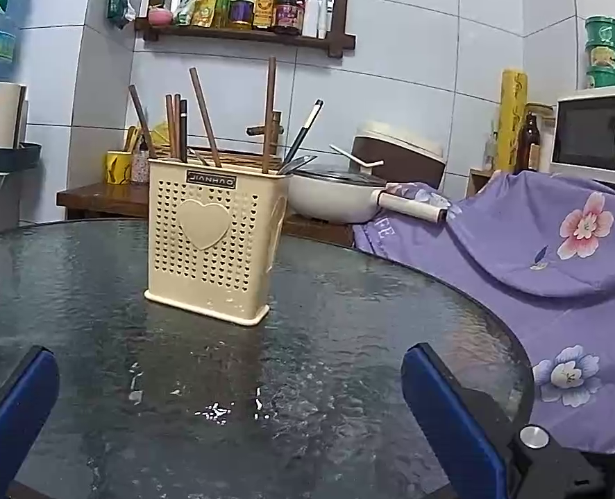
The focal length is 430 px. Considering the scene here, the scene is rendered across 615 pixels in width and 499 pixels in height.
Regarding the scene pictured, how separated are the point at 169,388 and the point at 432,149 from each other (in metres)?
1.179

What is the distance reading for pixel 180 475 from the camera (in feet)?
0.702

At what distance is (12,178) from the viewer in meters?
0.981

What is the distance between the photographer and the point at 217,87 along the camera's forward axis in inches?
54.77

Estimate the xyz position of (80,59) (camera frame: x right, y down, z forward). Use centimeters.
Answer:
(-61.8, -53.4, 98.7)

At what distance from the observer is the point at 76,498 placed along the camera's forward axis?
17.1 centimetres

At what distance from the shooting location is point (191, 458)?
23.1 cm

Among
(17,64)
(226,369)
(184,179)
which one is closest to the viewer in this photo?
(226,369)

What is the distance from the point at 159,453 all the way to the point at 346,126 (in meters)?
1.356

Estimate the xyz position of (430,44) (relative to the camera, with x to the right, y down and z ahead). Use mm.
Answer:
(478, -729, 1390)

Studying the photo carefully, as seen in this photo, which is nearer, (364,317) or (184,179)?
(184,179)

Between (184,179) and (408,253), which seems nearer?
(184,179)

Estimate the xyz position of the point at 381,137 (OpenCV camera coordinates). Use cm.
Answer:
(22.5, -32.5, 122.6)

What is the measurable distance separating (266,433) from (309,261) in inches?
18.48

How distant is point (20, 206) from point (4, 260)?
0.755m

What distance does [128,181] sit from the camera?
1.307m

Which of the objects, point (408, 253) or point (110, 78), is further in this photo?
point (110, 78)

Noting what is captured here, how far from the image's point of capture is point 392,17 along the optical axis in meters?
1.361

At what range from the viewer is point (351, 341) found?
44.3 cm

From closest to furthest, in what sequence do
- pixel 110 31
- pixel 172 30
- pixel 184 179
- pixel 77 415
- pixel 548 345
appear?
pixel 77 415 → pixel 184 179 → pixel 548 345 → pixel 110 31 → pixel 172 30

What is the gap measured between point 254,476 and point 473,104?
5.033 ft

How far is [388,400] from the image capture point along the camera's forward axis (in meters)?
0.336

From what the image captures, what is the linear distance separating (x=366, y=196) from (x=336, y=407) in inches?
31.15
